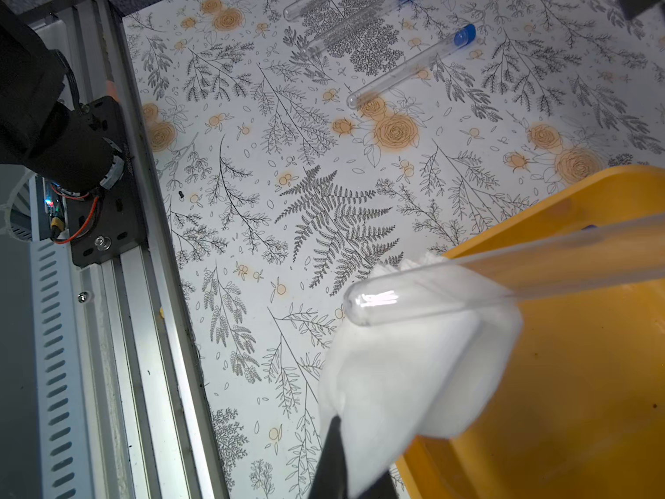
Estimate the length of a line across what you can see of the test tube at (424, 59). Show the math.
Actual size ≈ 15.8 cm
Edges: (347, 105), (475, 30)
Size in pixels = √((475 - 347)² + (105 - 30)²) = 148 px
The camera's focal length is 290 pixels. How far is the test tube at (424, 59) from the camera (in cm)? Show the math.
Depth = focal length × actual size / size in pixels = 290 × 15.8 / 148 = 31.0 cm
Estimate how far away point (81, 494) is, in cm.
22.6
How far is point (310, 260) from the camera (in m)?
0.268
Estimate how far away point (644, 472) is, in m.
0.187
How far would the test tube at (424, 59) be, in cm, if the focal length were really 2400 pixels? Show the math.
Depth = focal length × actual size / size in pixels = 2400 × 15.8 / 148 = 256.2 cm
